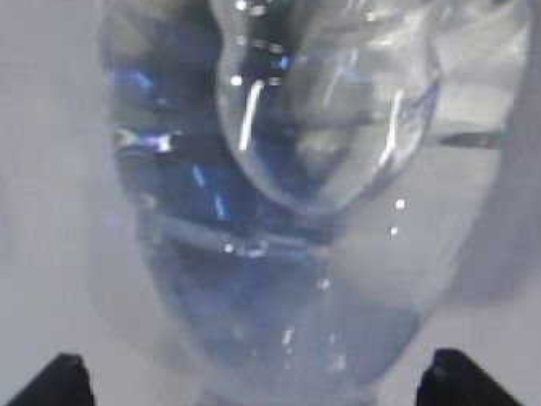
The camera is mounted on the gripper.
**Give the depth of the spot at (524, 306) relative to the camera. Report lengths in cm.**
about 16 cm

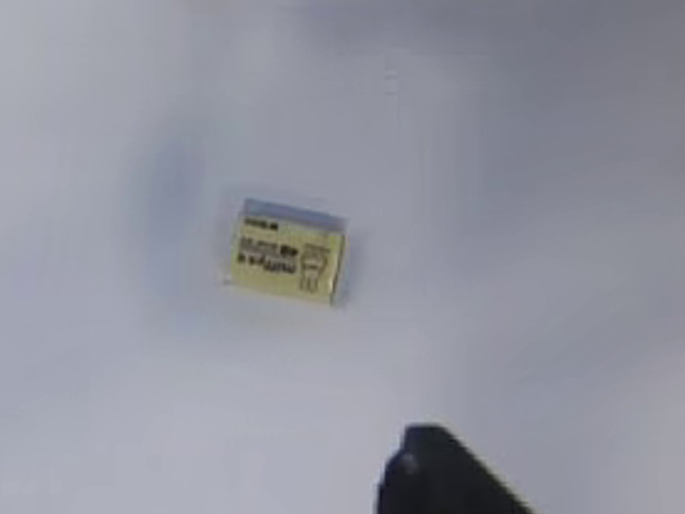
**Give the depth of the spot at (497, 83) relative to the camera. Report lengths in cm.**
about 37 cm

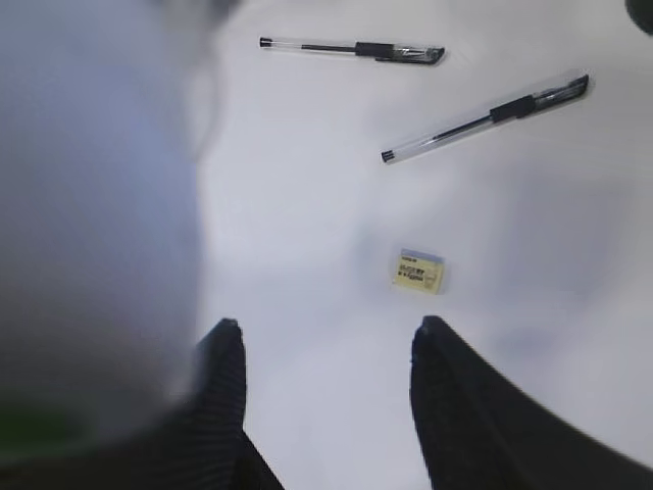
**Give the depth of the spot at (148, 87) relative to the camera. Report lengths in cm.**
about 46 cm

